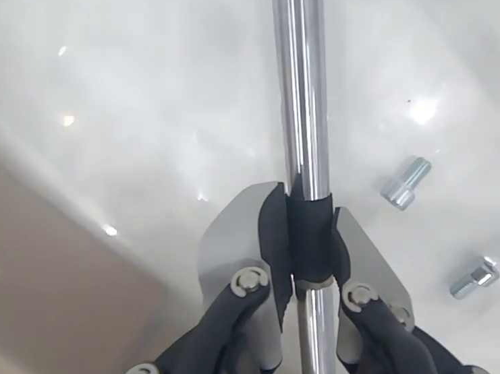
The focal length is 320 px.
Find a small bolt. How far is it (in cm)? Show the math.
Location: (398, 189)
Edges: (391, 203), (423, 158)
Span in the image = sqrt((423 - 391)**2 + (203 - 158)**2) = 55 px
Physical span ~ 2.3 cm
Depth = focal length * physical span / span in the image = 320 * 2.3 / 55 = 13.4 cm
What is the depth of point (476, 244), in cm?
14.8
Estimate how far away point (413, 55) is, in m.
0.119
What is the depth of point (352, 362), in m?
0.090
